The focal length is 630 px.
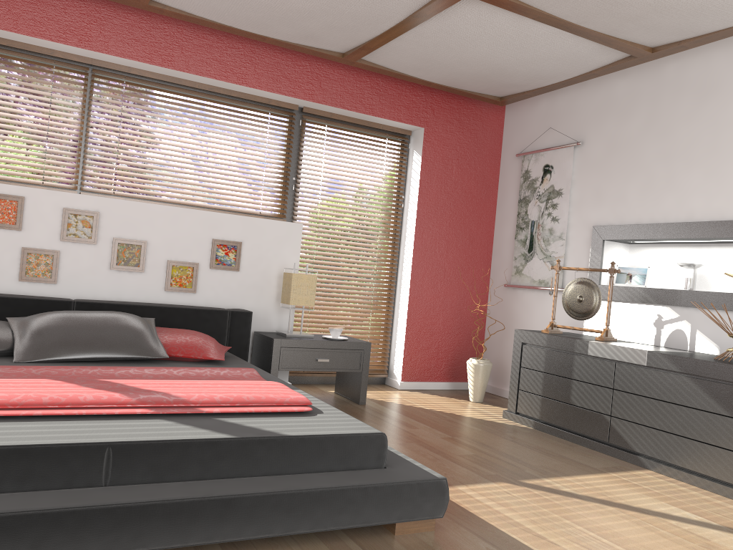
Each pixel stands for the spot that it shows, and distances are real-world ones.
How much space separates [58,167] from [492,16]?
2.82 metres

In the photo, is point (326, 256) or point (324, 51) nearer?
point (324, 51)

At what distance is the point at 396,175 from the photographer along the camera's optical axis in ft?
17.1

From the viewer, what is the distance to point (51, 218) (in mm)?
3776

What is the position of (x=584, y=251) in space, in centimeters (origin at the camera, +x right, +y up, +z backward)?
(156, 17, -455)

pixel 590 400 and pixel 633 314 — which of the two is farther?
pixel 633 314

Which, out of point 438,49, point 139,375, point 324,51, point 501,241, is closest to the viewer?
point 139,375

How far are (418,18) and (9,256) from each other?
2.73 metres

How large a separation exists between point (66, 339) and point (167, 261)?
1.09 m

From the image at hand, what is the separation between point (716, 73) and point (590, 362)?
1.87m

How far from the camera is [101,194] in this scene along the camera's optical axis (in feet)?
13.7

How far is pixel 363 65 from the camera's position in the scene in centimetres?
452

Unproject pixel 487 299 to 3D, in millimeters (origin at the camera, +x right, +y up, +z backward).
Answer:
(1042, -212, -5452)

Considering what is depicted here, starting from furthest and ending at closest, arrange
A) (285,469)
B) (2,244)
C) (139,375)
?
(2,244)
(139,375)
(285,469)

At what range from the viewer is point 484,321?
544 centimetres

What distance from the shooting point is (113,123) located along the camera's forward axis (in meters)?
4.17

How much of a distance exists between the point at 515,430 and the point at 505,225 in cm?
199

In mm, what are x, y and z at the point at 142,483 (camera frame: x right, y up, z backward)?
(-657, -611, -1859)

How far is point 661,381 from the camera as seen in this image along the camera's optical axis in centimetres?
328

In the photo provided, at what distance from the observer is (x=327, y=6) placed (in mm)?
3506

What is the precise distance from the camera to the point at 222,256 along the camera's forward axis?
427 cm

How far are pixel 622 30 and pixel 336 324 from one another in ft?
9.20
